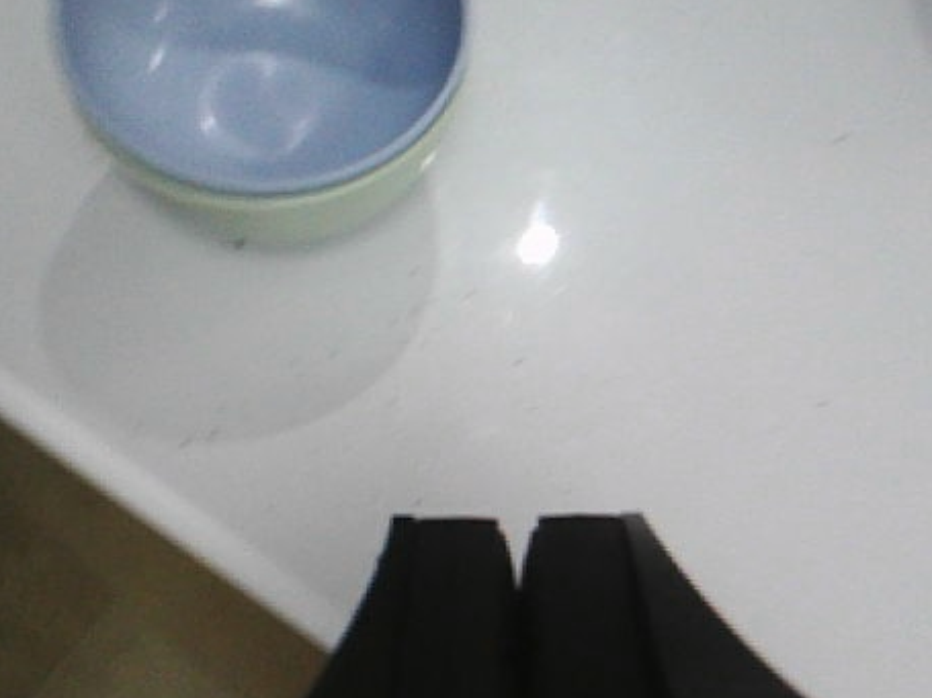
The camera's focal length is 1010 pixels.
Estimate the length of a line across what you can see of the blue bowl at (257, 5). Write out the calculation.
Real size: about 13.1 cm
Edges: (54, 26), (463, 26)
Apparent size = 463 - 54 = 409 px
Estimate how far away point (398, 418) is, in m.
0.346
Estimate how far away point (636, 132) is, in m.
0.413
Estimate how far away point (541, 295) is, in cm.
37.3
